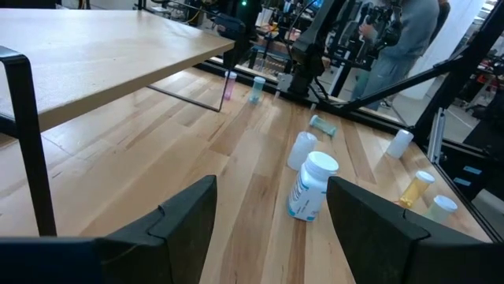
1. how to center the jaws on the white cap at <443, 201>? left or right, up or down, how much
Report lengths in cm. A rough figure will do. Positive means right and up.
(+26, -14)
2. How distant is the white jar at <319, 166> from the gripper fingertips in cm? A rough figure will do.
20
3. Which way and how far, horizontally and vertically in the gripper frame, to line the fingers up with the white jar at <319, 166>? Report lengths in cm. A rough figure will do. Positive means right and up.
(+7, -7)
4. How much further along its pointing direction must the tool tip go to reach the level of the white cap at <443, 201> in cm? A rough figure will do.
21
